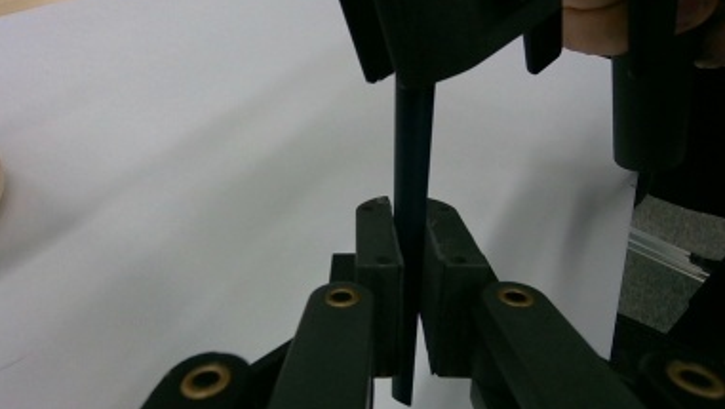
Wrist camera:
**How far does the thin black handle at pixel (413, 155) lie from the point of view of this shot?**
8.2 cm.

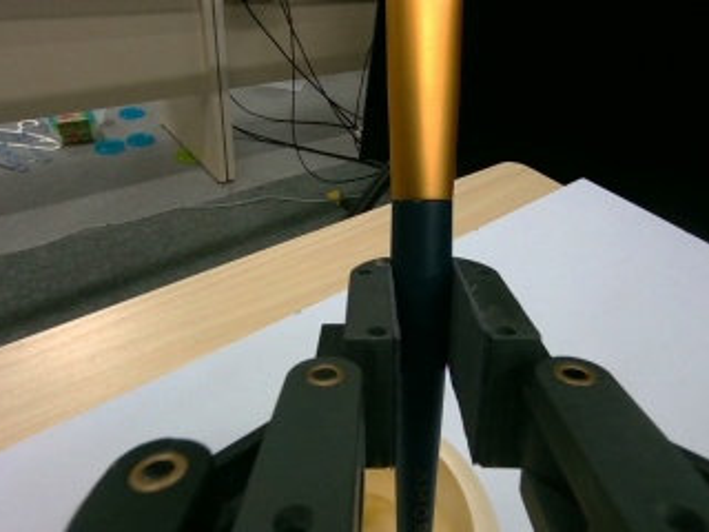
**How far does pixel (87, 298) lie from the point of view of this shot?**
129.5 cm.

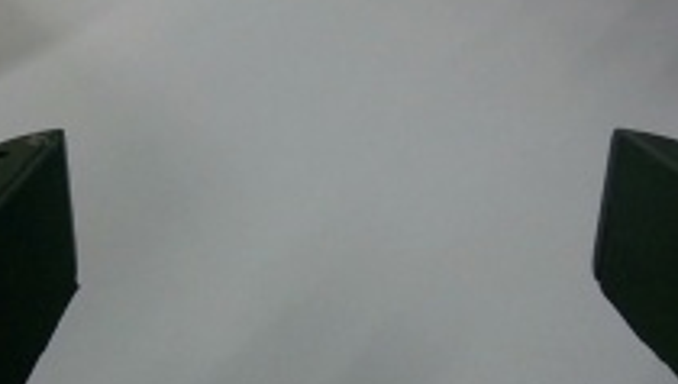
**How far does pixel (211, 246) lie from the point of view of this shot?**
20.7 cm.

